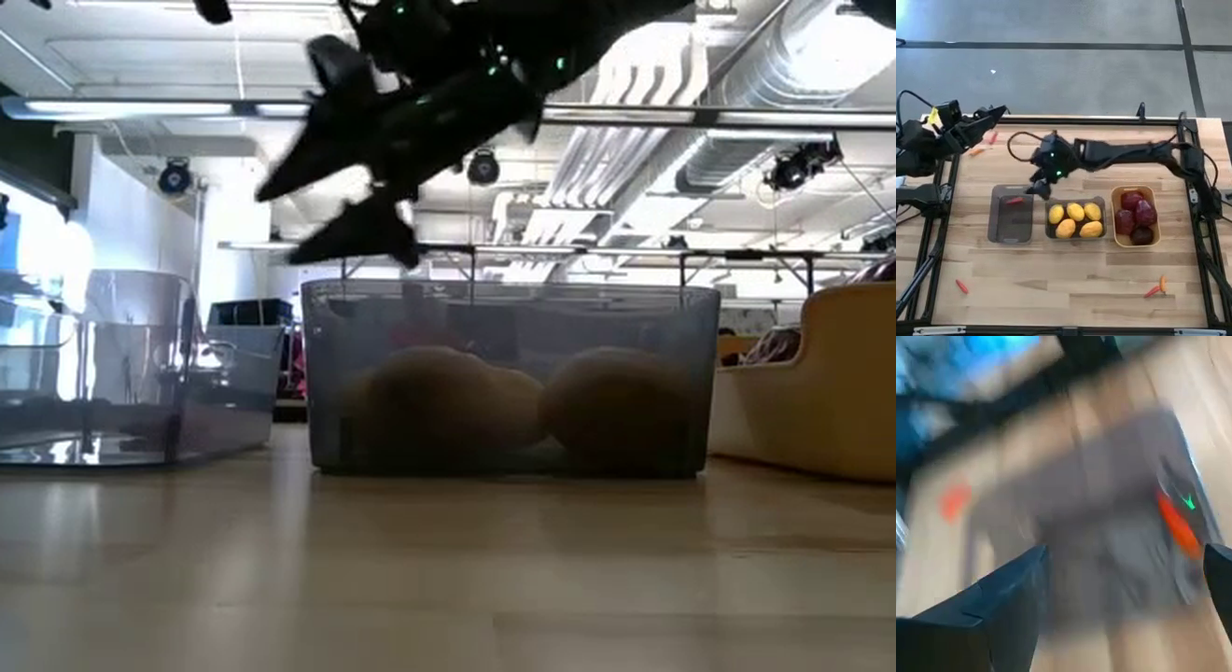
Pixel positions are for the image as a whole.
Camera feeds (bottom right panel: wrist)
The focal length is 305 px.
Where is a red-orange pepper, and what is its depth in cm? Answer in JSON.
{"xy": [1175, 526], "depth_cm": 25.3}
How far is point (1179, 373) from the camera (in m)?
0.318
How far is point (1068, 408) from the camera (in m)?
0.383
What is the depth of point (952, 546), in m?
0.391
